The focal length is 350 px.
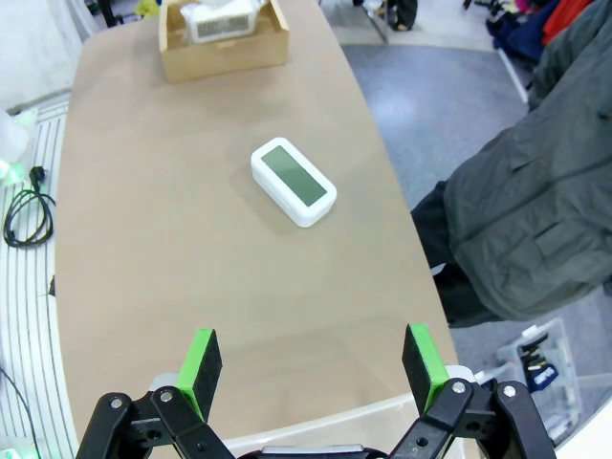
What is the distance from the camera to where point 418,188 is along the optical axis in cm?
166.4

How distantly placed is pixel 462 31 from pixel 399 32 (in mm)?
650

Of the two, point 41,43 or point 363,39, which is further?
point 363,39

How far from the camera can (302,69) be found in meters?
0.651

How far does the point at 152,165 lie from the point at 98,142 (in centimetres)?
13.5

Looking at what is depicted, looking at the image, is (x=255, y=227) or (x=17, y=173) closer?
(x=255, y=227)

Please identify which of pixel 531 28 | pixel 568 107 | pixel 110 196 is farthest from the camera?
pixel 531 28

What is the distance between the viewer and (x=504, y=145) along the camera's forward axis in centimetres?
52.7

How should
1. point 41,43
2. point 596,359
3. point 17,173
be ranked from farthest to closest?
point 596,359
point 41,43
point 17,173

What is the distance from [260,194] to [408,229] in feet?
0.803

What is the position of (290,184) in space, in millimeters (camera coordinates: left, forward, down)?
(23, 505, -78)

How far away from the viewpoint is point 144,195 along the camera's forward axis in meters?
0.524

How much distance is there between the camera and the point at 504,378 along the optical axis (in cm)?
121.9

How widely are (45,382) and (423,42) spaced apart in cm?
266.3

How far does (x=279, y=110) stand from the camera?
1.992 feet

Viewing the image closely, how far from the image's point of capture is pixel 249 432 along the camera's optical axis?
0.422 m

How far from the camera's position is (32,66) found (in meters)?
1.276

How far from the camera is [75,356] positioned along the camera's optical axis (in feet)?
1.392

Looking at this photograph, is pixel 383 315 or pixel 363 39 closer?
pixel 383 315

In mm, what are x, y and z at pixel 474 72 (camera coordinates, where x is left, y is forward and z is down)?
(-1192, 2073, -1170)

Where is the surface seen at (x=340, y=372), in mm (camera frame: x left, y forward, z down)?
(-49, 464, 189)

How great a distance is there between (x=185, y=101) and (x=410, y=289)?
1.698ft

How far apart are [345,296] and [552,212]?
1.139 feet
